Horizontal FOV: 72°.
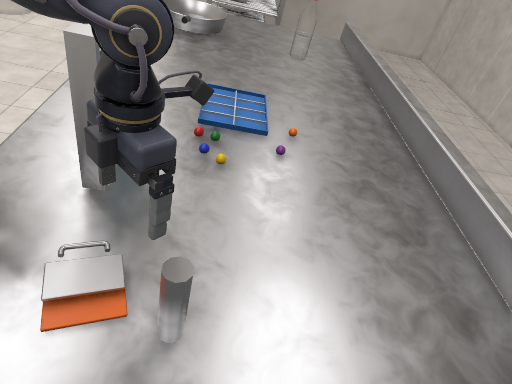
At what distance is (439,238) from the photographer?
0.74 metres

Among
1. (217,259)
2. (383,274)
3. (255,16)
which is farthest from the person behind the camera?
(255,16)

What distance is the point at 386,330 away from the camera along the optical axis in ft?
1.77

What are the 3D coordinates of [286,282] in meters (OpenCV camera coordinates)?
(0.049, 0.145, 0.568)

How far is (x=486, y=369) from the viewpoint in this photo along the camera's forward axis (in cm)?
52.4

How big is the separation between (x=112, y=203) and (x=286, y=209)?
1.064 ft

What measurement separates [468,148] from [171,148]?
11.912ft

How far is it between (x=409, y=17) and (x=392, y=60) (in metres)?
0.65

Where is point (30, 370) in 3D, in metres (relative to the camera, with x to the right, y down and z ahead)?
(-0.254, 0.201, 0.397)

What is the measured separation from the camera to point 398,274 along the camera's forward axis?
2.083ft

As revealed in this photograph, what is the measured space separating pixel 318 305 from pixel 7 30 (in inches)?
150.14

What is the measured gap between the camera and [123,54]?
0.997ft

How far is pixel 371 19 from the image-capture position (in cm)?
512.1

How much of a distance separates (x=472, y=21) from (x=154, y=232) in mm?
5398

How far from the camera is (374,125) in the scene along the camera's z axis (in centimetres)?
110.7

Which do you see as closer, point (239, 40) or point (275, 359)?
point (275, 359)

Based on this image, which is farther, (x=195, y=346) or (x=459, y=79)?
(x=459, y=79)

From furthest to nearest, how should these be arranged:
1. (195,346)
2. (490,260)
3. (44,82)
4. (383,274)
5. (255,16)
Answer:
(255,16) → (44,82) → (490,260) → (383,274) → (195,346)

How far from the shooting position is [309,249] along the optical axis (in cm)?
63.5

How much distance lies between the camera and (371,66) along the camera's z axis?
1.38m

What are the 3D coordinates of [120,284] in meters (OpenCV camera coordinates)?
(-0.185, 0.126, 0.482)

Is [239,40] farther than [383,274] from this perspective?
Yes

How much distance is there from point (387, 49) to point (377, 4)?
684 millimetres
